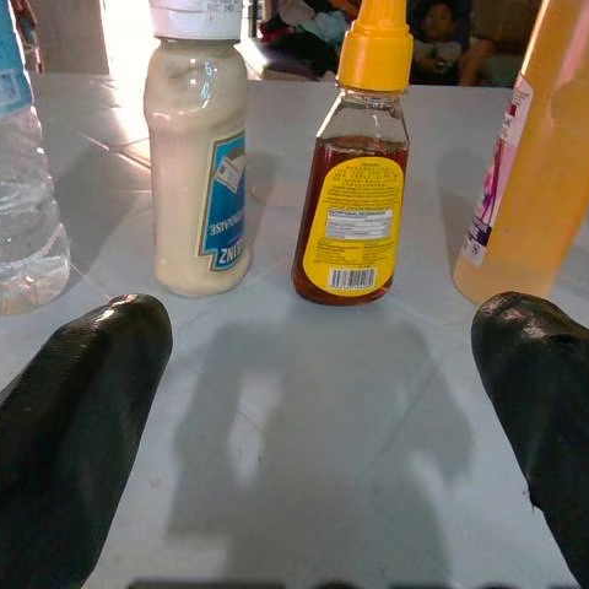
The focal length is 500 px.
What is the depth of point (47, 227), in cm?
23.4
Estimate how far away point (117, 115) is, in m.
0.52
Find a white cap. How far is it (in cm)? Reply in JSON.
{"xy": [180, 19], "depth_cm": 19.0}
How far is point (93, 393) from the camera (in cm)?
6.8
